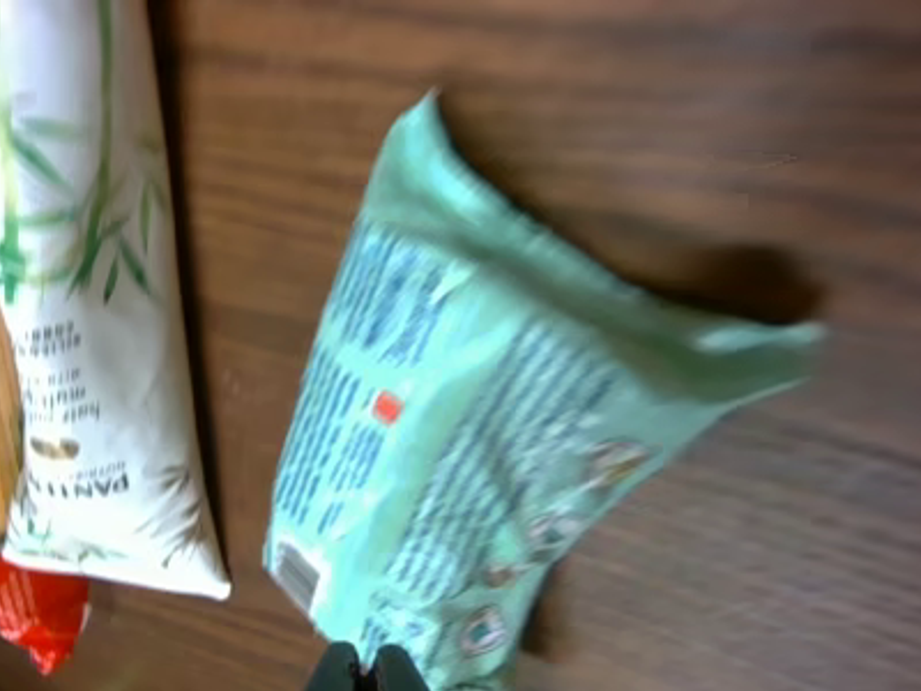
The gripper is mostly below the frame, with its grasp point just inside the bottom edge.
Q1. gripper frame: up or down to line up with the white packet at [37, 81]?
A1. Up

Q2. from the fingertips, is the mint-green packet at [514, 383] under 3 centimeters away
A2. Nope

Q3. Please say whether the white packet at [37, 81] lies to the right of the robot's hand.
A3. Nope

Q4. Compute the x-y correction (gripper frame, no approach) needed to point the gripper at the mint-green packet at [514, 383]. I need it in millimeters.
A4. Right 25 millimeters and up 23 millimeters

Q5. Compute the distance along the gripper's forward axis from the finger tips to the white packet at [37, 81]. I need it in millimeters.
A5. 78 millimeters

